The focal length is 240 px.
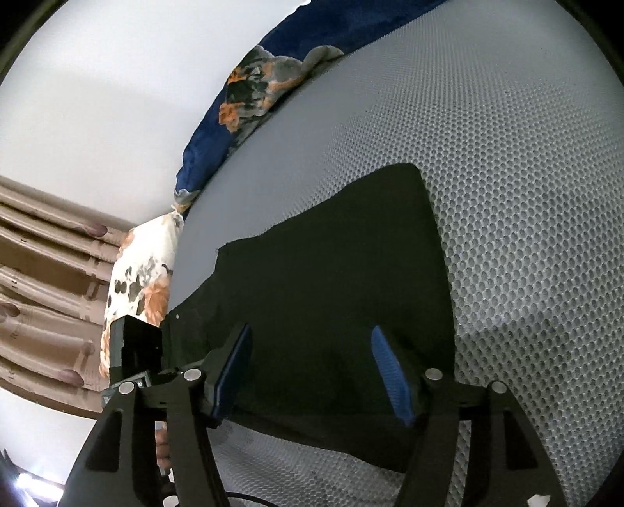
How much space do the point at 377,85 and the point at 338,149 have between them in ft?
0.33

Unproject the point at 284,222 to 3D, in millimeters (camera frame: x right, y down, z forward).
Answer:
(-28, -46, 259)

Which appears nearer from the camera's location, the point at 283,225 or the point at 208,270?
the point at 283,225

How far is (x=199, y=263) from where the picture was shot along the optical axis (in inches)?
18.58

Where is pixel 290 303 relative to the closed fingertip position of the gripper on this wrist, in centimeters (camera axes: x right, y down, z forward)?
(-1.9, -0.1, 8.6)

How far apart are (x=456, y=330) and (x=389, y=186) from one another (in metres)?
0.11

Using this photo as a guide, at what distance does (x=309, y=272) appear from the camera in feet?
0.68

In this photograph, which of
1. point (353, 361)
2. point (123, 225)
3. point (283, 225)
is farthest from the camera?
point (123, 225)

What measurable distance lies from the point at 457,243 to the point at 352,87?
25.3 centimetres

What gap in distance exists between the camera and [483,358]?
0.10 m

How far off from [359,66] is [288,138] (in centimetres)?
15.9

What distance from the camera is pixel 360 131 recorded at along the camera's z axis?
22.0 cm

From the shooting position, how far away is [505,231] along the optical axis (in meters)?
0.11

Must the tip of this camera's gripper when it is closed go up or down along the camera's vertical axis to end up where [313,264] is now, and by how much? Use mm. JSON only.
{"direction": "up", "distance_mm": 37}

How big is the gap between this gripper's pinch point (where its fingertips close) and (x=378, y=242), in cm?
8.0

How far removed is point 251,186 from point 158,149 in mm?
476

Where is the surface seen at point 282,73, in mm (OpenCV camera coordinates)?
(-49, -336, 324)

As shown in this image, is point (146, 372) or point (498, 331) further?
point (146, 372)

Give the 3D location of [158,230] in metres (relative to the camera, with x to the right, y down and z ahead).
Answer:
(-0.514, -0.114, 0.698)

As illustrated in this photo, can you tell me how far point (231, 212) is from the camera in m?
0.41

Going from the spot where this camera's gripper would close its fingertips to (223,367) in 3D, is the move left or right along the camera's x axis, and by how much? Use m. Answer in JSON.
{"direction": "left", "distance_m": 0.032}

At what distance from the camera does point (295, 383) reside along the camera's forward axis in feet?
0.60

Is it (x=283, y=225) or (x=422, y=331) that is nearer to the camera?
(x=422, y=331)

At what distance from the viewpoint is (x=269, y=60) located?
0.31m

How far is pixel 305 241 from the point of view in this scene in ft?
0.73

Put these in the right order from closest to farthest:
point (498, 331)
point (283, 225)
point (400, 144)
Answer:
point (498, 331)
point (400, 144)
point (283, 225)

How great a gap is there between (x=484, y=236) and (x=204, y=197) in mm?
637
